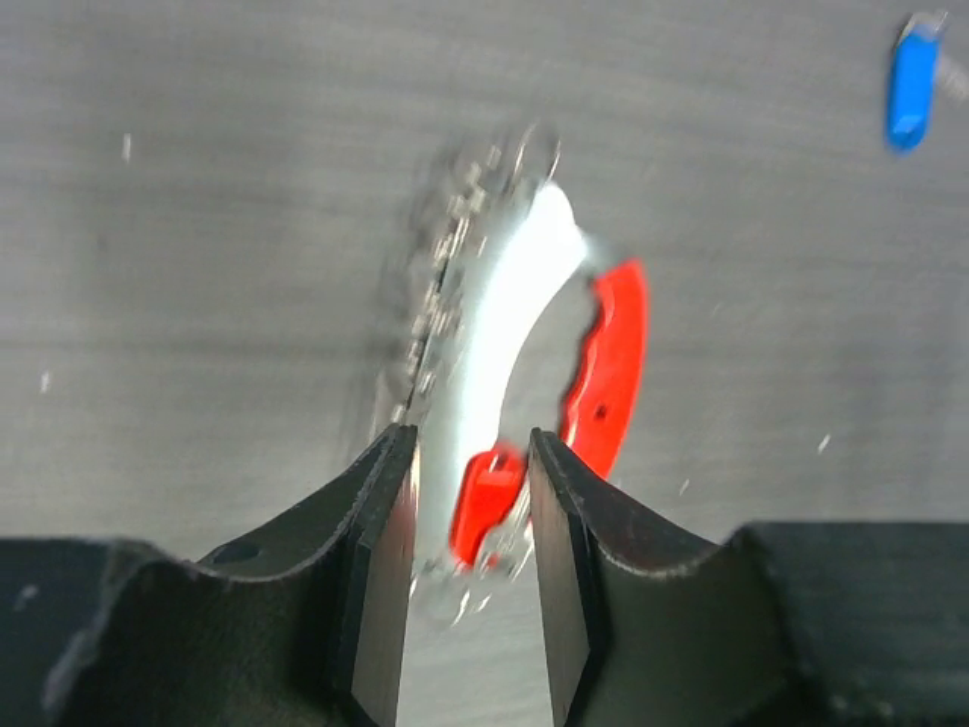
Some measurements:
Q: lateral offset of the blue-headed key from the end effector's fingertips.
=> Right by 191 mm.
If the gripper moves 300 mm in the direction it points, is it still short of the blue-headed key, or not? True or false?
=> False.
